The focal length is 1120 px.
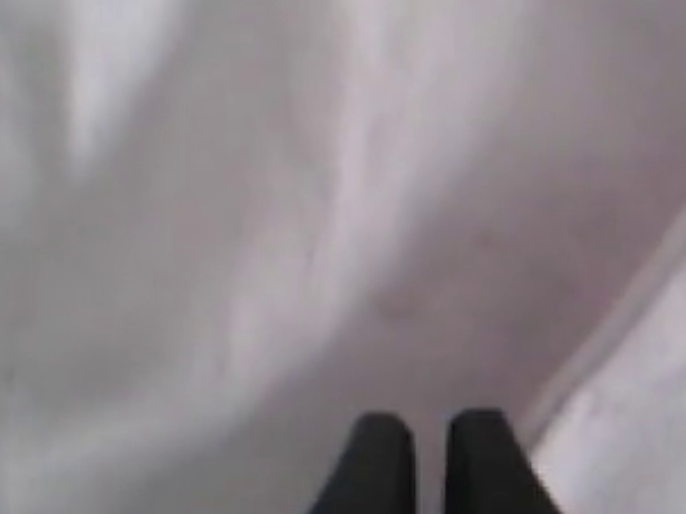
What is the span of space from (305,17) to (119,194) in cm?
3.3

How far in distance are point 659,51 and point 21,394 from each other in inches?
3.65

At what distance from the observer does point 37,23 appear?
13.3 cm

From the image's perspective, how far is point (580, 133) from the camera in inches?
5.45

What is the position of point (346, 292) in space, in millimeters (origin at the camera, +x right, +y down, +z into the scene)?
(0, 5, 146)

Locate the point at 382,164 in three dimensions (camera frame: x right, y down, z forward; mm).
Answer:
(5, -12, 140)

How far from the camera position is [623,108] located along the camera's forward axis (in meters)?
0.137

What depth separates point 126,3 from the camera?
0.133 metres

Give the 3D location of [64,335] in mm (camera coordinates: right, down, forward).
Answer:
(-35, 10, 148)

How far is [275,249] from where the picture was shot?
5.66 inches

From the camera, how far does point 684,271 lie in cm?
13.9

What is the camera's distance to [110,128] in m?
0.139

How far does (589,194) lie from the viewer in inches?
5.54

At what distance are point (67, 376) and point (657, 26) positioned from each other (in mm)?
87

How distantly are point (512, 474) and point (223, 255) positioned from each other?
56mm

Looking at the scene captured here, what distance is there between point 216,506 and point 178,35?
0.209ft

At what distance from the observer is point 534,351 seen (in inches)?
5.76

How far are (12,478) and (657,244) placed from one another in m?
0.090
